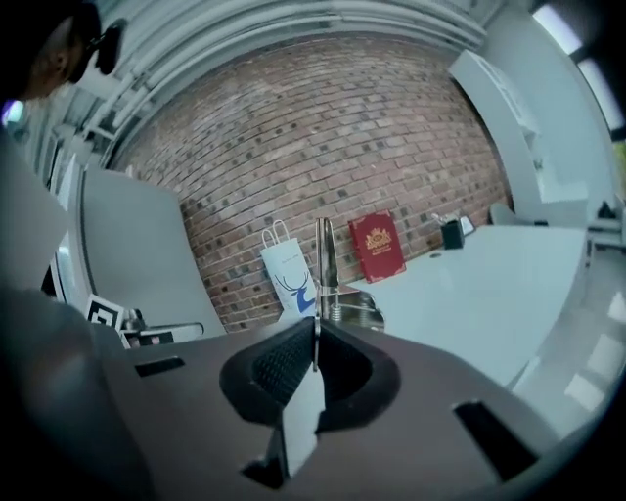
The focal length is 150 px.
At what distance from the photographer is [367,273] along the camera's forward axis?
0.57 m

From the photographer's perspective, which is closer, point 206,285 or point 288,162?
point 288,162

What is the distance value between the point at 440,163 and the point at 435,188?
6.23 inches

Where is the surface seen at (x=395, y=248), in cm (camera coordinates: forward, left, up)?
(54.6, -32.5, -0.2)

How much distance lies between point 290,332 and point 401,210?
2.377ft

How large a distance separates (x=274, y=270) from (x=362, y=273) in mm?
394

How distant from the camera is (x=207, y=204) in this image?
2.143 ft

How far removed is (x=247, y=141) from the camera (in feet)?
2.01

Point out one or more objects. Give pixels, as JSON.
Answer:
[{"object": "plate", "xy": [326, 255]}]

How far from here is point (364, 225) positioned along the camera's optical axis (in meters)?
0.55

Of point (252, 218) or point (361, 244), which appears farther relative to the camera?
point (252, 218)

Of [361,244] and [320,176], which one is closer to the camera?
[361,244]

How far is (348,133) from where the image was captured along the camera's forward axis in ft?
1.95

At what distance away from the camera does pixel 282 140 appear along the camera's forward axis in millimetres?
609

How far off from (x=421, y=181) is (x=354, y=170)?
349 mm

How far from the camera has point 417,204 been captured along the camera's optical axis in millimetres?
618

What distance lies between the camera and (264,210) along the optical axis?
648 mm

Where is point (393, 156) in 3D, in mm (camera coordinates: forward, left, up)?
(598, -385, 444)
